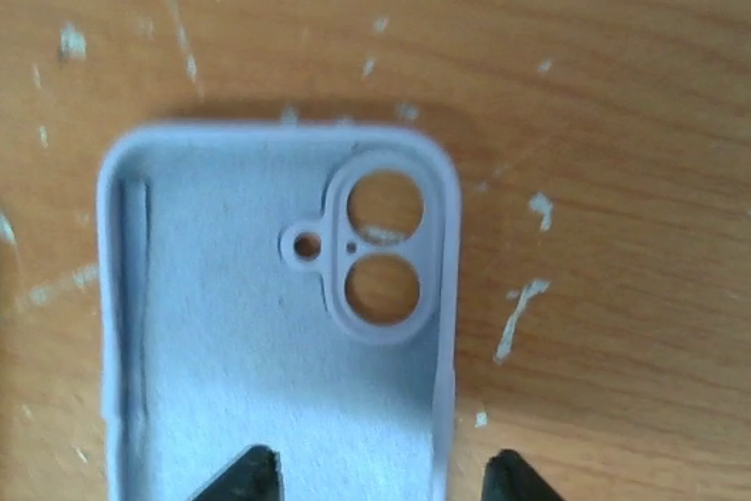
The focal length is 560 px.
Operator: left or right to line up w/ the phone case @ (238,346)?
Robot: left
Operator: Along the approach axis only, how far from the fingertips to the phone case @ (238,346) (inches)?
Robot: 1.4 inches
